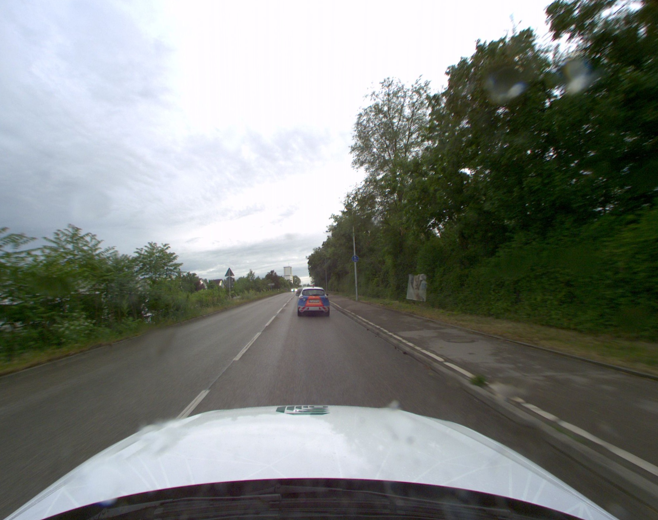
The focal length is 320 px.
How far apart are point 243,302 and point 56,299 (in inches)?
794

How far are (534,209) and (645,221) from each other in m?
2.97

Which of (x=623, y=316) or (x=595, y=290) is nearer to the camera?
(x=623, y=316)

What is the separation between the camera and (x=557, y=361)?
5808 mm

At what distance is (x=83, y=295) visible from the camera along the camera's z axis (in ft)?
30.8

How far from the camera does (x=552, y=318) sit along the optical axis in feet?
29.5

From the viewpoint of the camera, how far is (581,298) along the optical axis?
817cm

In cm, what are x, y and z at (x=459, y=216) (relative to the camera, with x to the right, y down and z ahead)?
(481, -155, 1269)

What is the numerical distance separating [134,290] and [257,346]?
264 inches

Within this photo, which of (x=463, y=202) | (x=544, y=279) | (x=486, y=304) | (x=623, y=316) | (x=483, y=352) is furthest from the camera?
(x=463, y=202)

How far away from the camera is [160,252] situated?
42.2 feet

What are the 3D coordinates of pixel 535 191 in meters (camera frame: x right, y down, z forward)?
(5.58, -1.81, 9.54)

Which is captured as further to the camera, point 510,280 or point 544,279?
point 510,280

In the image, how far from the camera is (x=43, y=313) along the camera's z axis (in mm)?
6800

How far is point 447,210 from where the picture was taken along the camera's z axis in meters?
13.8

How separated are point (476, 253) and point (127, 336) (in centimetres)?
1327

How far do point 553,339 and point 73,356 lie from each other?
1079 centimetres

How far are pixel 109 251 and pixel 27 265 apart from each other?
3.25 m

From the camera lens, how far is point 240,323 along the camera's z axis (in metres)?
13.3

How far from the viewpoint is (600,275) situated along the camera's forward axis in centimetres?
758

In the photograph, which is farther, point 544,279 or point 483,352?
point 544,279

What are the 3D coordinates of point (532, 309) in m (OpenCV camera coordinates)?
(5.82, 1.46, 9.80)

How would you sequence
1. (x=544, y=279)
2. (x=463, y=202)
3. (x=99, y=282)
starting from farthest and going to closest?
1. (x=463, y=202)
2. (x=99, y=282)
3. (x=544, y=279)
